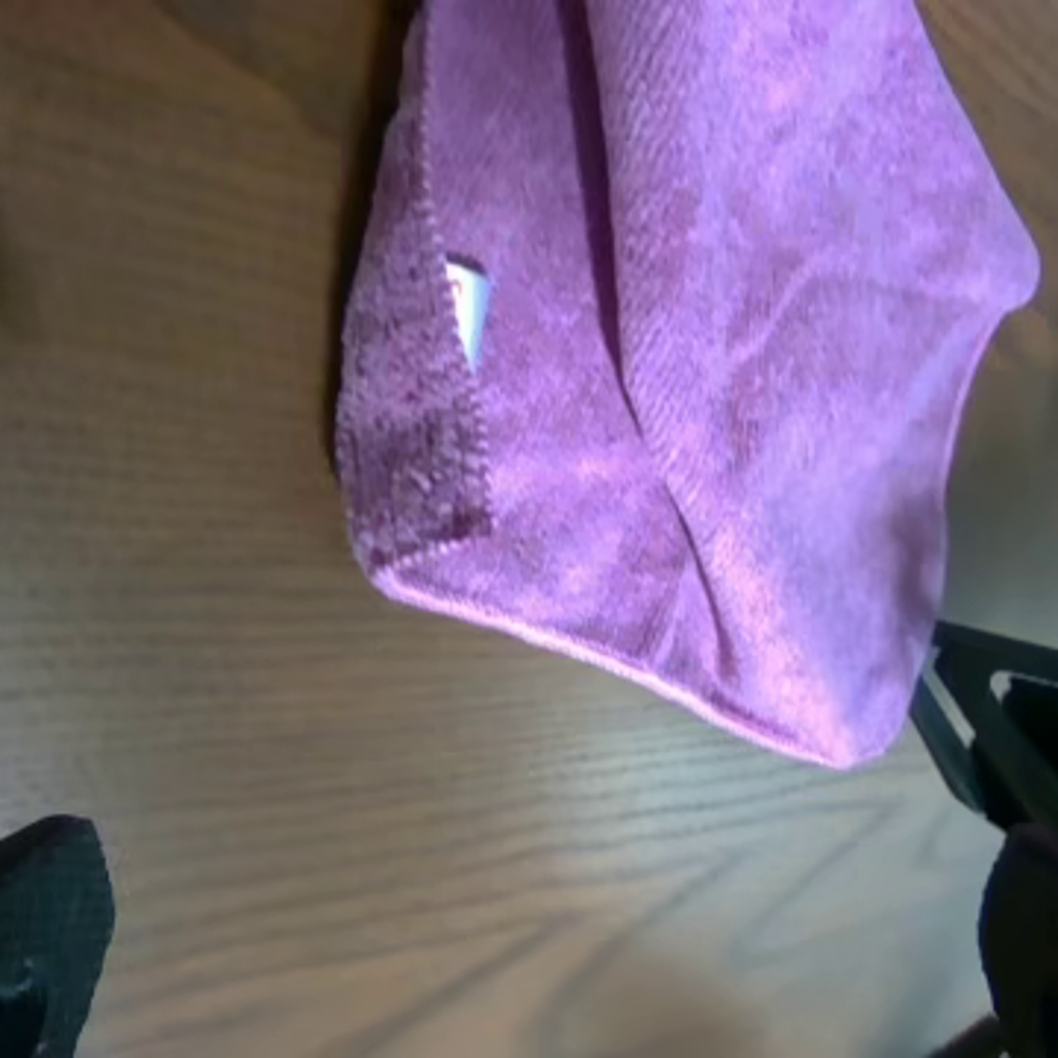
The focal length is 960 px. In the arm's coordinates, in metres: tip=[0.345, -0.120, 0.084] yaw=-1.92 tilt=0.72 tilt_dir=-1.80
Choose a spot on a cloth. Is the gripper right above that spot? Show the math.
Cloth: at (642, 495)
Going straight down, the gripper lands at: (161, 568)
Offset right in the picture: about 0.111 m
Offset up in the picture: about -0.010 m (as if seen from straight overhead; perspective puts the point's pixel above the landing spot)
Picture right, in the arm's axes = (cos(yaw), sin(yaw)) = (cos(-1.92), sin(-1.92)) = (-0.342, -0.940)
Picture up, in the arm's axes = (-sin(yaw), cos(yaw)) = (0.940, -0.342)
Move = offset right * picture right + offset up * picture up = 0.111 * (-0.342, -0.940) + (-0.010) * (0.940, -0.342) = (-0.047, -0.101) m
New position = tip + move = (0.345, -0.120) + (-0.047, -0.101) = (0.298, -0.221) m
Distance to move = sqrt((-0.047)^2 + (-0.101)^2) = 0.111 m
Lined up (within 0.02 m)? 0.111 >= 0.02, so no
